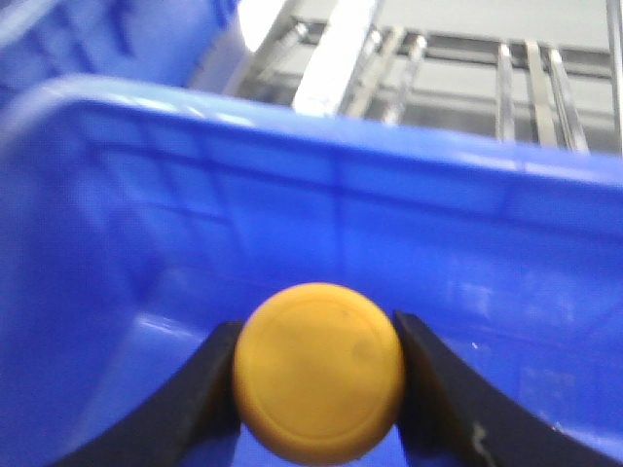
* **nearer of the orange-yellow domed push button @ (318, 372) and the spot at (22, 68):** the orange-yellow domed push button @ (318, 372)
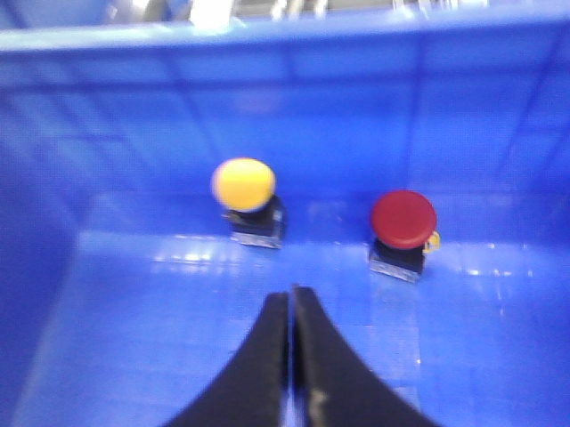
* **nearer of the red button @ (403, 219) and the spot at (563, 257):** the red button @ (403, 219)
